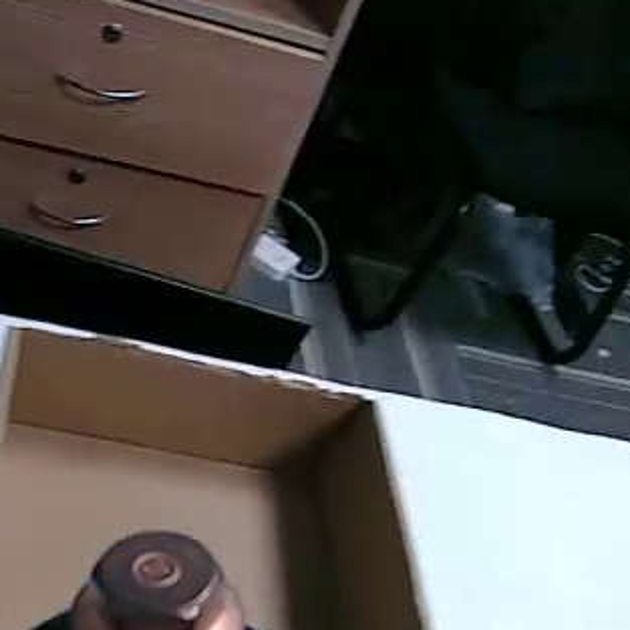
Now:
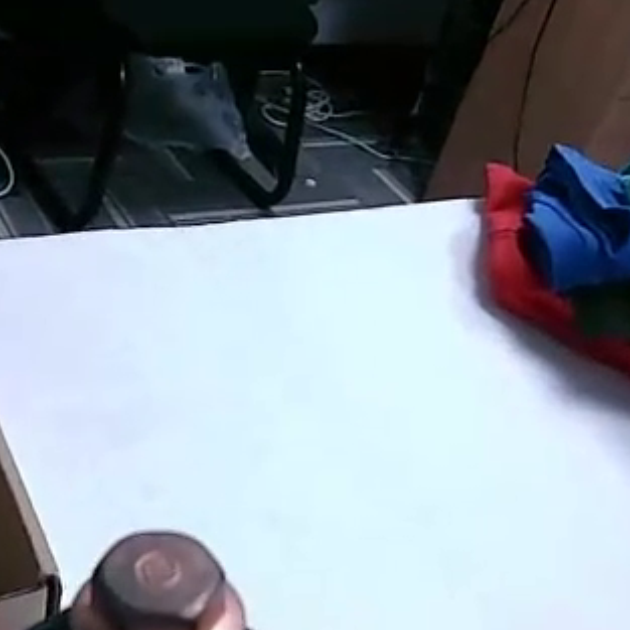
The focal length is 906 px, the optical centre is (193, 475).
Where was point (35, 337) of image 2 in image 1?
[418, 493]
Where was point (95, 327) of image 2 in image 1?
[468, 500]
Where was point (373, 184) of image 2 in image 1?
out of view
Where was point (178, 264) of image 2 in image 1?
[547, 463]
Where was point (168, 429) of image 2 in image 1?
[516, 617]
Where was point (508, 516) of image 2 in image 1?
out of view
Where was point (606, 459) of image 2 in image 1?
out of view
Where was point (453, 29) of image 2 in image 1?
out of view
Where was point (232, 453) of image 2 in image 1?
out of view
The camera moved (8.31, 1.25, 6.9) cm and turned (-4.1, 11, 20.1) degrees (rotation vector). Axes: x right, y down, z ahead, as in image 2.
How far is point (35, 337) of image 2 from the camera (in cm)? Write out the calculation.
In image 1: (418, 493)
Lens distortion: small
Corrected for the turn = (418, 493) rotated by (4.1, -11, -20.1) degrees = (225, 383)
Parallax in x = 225 - 35 = 190 px
Pixels from centre = 225 - 193 = 32 px
Depth = (focal length * move right - pixels from centre * move ahead) / parallax = (906 * 8.31 - 32 * 6.9) / 190 = (7528.86 - 220.8) / 190 = 7308.06 / 190 = 38.5 cm
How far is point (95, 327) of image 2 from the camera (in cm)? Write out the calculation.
In image 1: (468, 500)
Lens distortion: small
Corrected for the turn = (468, 500) rotated by (4.1, -11, -20.1) degrees = (272, 373)
Parallax in x = 272 - 95 = 177 px
Pixels from centre = 272 - 193 = 79 px
Depth = (focal length * move right - pixels from centre * move ahead) / parallax = (906 * 8.31 - 79 * 6.9) / 177 = (7528.86 - 545.1) / 177 = 6983.76 / 177 = 39.5 cm
